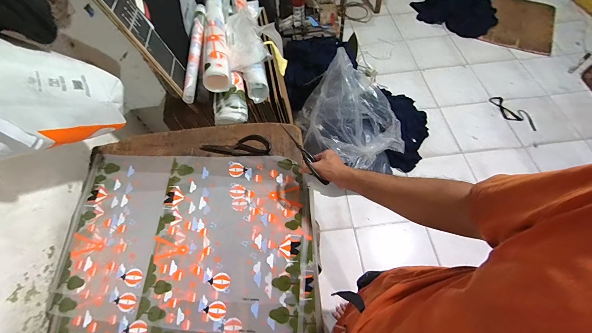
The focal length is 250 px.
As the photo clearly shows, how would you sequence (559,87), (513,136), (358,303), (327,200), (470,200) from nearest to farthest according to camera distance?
1. (470,200)
2. (358,303)
3. (327,200)
4. (513,136)
5. (559,87)

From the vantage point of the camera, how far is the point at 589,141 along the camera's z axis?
5.214ft

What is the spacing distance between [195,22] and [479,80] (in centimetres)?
204.5

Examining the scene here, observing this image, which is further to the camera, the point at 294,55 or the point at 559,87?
the point at 559,87

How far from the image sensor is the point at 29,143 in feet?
1.463

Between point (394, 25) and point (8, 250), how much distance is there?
286.6 centimetres

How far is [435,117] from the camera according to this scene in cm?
175.4

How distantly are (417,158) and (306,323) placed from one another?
137.2cm

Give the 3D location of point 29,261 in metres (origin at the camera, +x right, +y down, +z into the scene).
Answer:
(-0.601, 0.214, 0.572)

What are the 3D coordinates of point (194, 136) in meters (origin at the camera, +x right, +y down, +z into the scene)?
(-0.293, -0.087, 0.735)

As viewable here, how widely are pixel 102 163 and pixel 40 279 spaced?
0.992ft

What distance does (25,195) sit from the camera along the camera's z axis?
577mm

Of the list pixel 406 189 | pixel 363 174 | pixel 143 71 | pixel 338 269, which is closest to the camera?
pixel 406 189

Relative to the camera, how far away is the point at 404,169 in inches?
63.65

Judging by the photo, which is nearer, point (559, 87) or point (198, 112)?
point (198, 112)

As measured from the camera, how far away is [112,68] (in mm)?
829

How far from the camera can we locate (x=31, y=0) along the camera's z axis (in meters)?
0.419

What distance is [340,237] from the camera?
4.739ft

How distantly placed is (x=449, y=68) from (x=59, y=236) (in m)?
2.540

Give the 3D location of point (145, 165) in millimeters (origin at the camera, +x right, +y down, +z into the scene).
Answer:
(-420, -1, 708)

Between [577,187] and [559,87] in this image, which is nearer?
[577,187]

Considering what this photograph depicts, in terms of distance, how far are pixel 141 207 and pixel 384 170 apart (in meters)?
1.244

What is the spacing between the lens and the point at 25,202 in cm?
57.4
